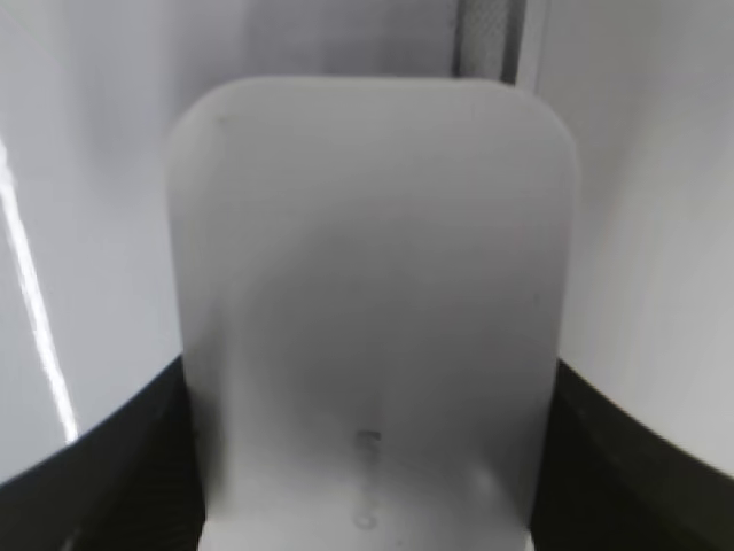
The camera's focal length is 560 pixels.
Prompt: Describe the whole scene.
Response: A smooth, rounded grey object fills the middle of the view, with faint markings near its lower end. Dark shapes, probably the gripper's fingers, sit on either side at the bottom. The blurry background is pale grey, with a bright white line on the left and a darker strip at the top.

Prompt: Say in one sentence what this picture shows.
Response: A blurry close-up shows a smooth grey object with rounded corners in front of pale grey surfaces, with dark shapes at the lower left and right edges.

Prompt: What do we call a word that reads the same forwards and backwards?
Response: It's called a palindrome.

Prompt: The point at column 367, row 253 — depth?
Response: 9.0 centimetres.

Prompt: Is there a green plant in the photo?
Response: No, there isn't.

